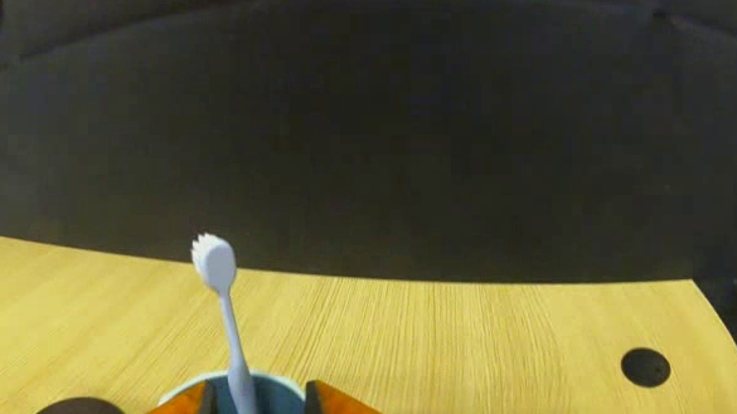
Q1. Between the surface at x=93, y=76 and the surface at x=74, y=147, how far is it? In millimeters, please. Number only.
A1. 113

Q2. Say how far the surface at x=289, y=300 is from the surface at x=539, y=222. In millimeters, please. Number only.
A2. 249

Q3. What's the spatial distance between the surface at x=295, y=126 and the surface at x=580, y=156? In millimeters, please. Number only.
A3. 240

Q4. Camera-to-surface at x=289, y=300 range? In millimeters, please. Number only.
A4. 377

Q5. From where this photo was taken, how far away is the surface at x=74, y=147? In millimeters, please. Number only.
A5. 368

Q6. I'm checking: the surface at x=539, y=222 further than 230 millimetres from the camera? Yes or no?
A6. Yes.

